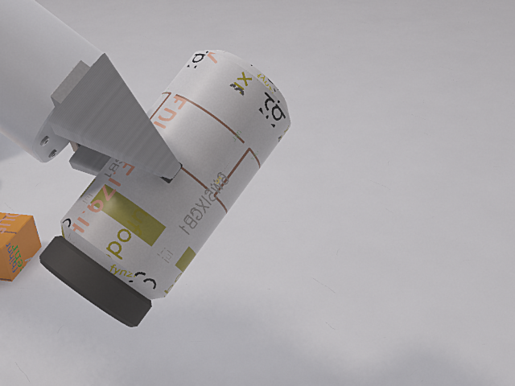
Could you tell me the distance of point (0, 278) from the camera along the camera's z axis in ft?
1.826

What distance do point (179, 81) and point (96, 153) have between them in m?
0.068

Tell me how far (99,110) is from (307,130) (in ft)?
1.746

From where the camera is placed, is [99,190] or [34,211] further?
[34,211]

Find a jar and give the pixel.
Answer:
[157,217]

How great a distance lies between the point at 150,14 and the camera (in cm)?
121.3

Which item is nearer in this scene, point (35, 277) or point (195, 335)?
point (195, 335)

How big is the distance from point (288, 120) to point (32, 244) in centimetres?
35.3

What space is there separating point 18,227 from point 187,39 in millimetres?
597

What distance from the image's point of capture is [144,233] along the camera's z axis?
0.920 ft

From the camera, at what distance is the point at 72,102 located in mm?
248

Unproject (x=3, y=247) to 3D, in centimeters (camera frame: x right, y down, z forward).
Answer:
(-21.1, 4.5, 54.0)

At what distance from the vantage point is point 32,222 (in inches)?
22.80

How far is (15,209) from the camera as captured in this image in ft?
2.151

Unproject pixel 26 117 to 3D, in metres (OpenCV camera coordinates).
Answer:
(-0.097, -0.032, 0.272)

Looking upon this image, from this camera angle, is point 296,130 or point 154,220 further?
point 296,130

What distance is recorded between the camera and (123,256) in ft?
0.910

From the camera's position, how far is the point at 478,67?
0.908 metres
